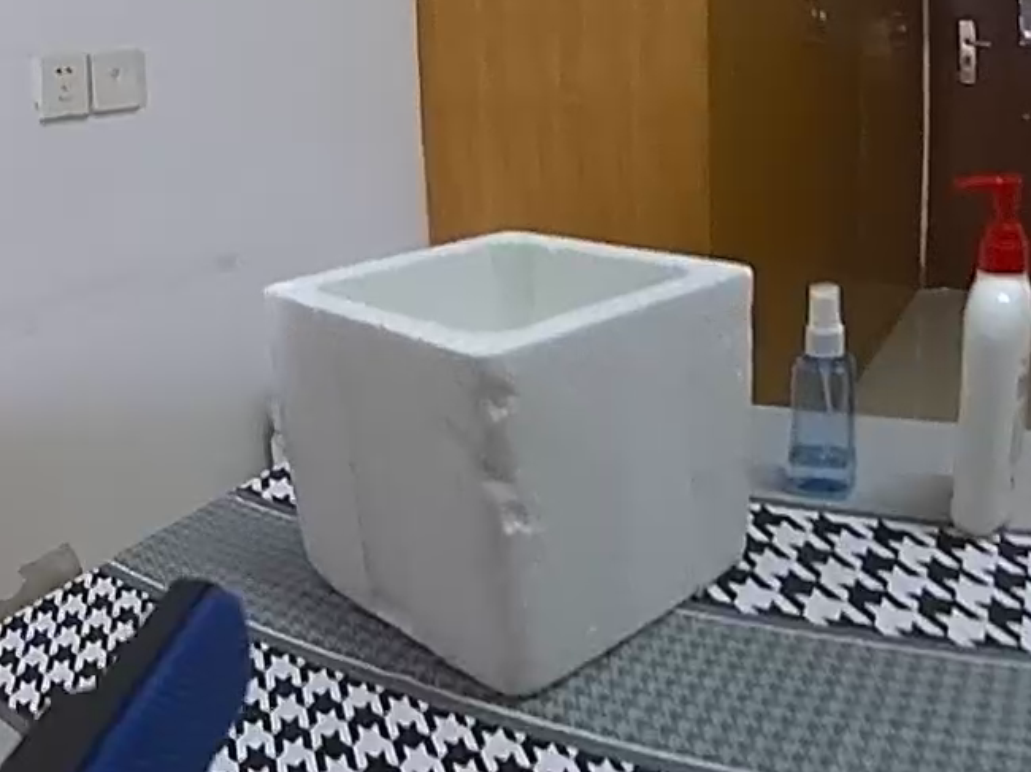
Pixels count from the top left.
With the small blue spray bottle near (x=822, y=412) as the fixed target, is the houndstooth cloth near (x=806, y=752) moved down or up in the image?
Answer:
up
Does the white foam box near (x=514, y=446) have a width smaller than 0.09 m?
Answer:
no
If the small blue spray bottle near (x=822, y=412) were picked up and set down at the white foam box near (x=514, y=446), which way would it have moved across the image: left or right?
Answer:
left
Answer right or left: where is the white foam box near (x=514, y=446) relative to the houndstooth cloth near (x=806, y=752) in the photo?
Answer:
left
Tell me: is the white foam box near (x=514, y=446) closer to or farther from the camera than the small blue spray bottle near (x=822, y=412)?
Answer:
closer
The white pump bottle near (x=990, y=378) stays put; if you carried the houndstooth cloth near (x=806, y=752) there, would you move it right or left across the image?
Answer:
right
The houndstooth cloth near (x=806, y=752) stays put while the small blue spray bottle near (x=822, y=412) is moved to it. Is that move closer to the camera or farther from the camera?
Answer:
closer
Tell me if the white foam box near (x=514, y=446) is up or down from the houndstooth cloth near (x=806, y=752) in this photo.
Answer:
up
